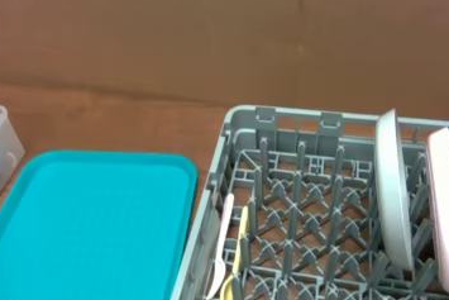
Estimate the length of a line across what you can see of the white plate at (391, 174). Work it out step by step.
True size ≈ 15.6 cm
Edges: (383, 115), (400, 266)
Apparent size = sqrt((400 - 383)^2 + (266 - 115)^2) = 152 px
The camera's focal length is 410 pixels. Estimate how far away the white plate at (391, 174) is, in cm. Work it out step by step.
Distance = focal length * true size / apparent size = 410 * 15.6 / 152 = 42.1 cm
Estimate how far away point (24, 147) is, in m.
0.75
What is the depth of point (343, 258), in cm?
53.7
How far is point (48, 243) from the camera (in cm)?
60.8
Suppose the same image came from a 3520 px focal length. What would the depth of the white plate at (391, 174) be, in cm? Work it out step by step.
Distance = focal length * true size / apparent size = 3520 * 15.6 / 152 = 361.3 cm
